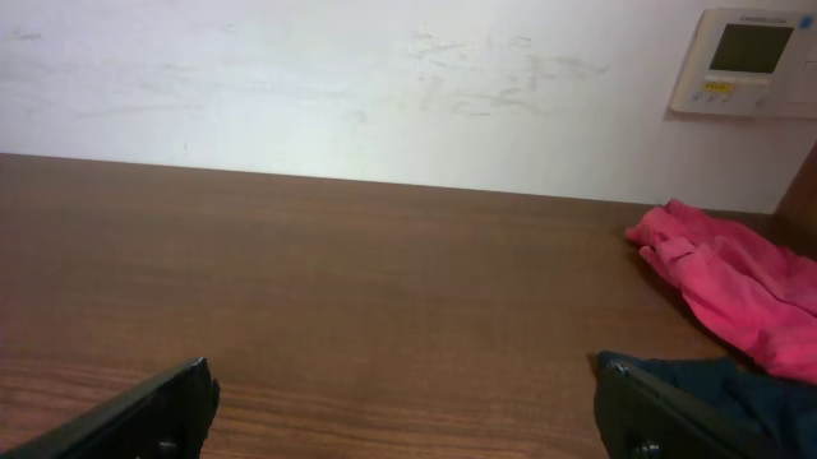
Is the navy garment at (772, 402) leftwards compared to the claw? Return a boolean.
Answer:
false
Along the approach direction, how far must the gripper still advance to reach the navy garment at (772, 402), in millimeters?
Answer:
Around 141 millimeters forward.
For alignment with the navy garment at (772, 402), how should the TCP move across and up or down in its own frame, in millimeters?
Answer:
Move the gripper 256 millimeters right and 158 millimeters down.
